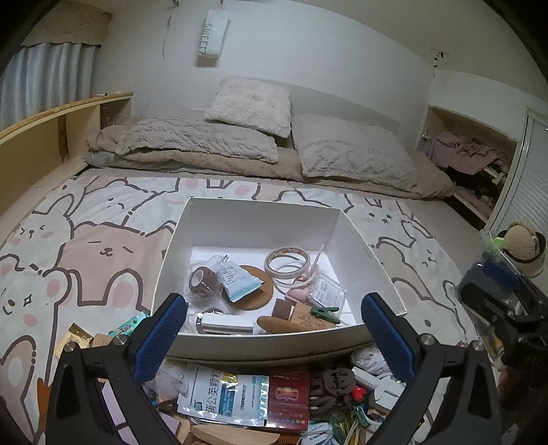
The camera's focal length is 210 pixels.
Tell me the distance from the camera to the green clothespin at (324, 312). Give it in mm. Around 319 millimetres
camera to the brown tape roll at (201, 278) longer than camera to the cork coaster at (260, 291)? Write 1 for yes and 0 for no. 0
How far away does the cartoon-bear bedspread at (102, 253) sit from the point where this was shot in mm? Around 352 millimetres
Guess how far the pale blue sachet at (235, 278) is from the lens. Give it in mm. Around 339 millimetres
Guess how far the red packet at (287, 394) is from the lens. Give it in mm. Around 206 millimetres
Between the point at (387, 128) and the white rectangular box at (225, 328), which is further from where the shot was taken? The point at (387, 128)
